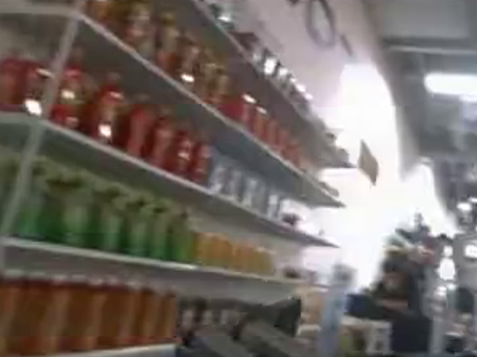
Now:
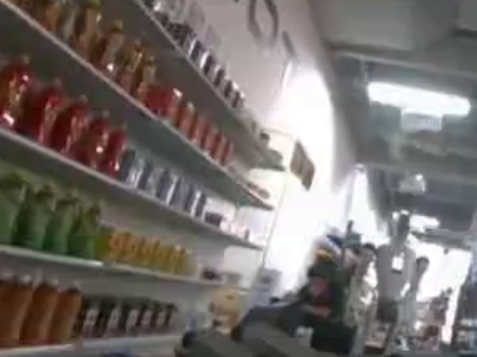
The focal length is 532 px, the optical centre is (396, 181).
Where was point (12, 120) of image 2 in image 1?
[108, 137]
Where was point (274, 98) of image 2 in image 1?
[337, 97]
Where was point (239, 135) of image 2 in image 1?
[307, 136]
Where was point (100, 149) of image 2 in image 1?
[185, 158]
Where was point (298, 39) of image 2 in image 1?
[355, 37]
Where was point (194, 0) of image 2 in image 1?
[256, 9]
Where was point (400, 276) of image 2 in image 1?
[476, 266]
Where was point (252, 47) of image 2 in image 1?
[312, 49]
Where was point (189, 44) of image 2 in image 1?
[256, 51]
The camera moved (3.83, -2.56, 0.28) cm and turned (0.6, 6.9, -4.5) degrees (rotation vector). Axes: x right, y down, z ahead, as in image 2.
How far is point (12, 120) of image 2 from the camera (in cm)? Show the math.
Same point in image 1: (108, 137)
Lens distortion: too large to triangulate
Depth ≈ 146.8 cm
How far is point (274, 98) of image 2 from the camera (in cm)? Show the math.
Same point in image 1: (337, 97)
Lens distortion: small
With the camera's turn undone = (337, 97) rotated by (-0.6, -6.9, 4.5) degrees = (278, 94)
Shift in x = 278 - 274 = 4 px, too small to triangulate
Depth ≈ 451.6 cm
